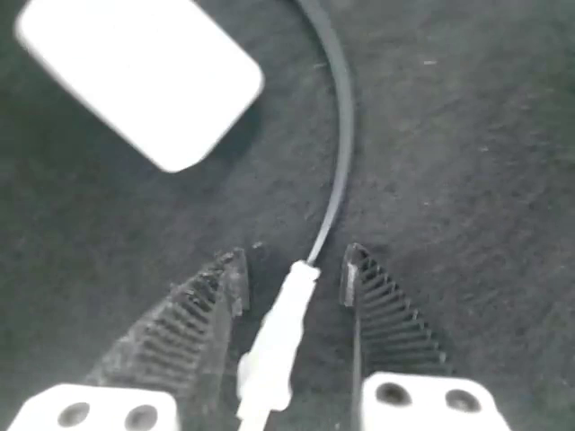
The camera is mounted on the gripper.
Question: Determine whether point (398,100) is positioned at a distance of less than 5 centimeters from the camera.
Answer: no

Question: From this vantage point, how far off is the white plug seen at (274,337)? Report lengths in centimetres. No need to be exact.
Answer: 11

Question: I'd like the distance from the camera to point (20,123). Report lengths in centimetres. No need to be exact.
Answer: 11

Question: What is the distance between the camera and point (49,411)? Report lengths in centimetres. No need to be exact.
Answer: 7

